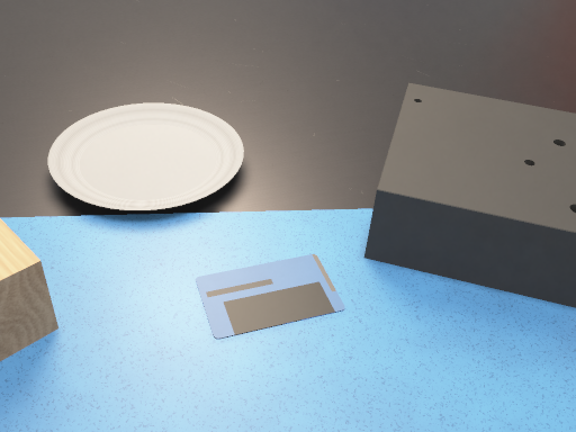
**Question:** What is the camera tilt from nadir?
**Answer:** 51°

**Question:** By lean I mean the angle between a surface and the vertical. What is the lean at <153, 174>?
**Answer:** 90°

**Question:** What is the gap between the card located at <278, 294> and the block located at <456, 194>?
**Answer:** 31 millimetres

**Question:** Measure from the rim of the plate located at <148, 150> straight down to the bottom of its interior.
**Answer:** 8 millimetres

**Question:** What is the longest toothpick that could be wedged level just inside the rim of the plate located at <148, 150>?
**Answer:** 151 millimetres

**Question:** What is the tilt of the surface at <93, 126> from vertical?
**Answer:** 69°

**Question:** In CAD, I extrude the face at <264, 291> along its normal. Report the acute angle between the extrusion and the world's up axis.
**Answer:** 0°

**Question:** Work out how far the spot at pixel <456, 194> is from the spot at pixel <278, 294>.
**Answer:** 131 millimetres

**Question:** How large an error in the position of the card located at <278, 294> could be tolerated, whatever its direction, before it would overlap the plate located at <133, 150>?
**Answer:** 64 millimetres

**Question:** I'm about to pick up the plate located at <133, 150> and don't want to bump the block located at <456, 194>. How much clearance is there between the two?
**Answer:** 112 millimetres

